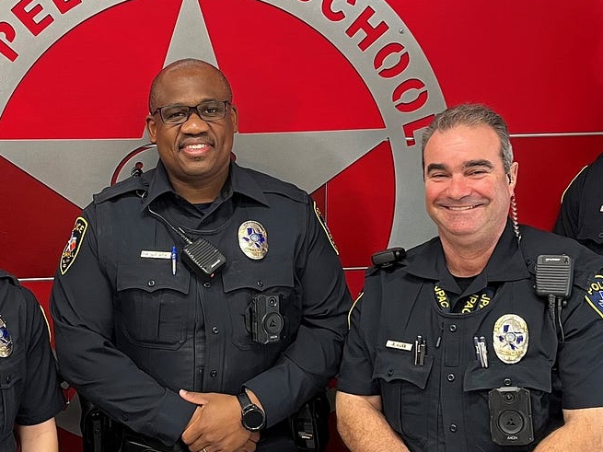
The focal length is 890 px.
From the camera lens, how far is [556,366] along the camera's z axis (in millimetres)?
2293

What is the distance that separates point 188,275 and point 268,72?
79 cm

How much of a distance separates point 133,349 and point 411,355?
787 millimetres

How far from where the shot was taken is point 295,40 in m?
2.93

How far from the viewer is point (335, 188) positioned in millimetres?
3022

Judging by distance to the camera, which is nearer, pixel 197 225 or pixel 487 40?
pixel 197 225

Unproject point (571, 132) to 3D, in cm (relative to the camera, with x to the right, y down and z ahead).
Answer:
(89, -31, 314)

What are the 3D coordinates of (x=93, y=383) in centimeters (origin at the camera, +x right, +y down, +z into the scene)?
(-57, 43, 239)

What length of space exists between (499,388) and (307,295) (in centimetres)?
63

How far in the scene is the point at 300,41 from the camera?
2931 mm

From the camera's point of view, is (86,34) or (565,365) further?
(86,34)

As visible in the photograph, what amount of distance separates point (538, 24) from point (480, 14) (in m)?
0.20

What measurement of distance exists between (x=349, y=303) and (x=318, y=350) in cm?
21

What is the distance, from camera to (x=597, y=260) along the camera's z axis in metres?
2.43

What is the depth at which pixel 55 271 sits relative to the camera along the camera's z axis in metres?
2.87

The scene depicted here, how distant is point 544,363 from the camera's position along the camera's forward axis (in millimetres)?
2268

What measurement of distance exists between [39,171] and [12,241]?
0.25m

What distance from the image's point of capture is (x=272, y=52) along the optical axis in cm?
292

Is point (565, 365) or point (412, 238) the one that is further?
point (412, 238)

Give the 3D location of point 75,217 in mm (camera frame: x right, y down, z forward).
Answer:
(-748, -29, 2887)

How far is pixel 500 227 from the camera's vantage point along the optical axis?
2378mm
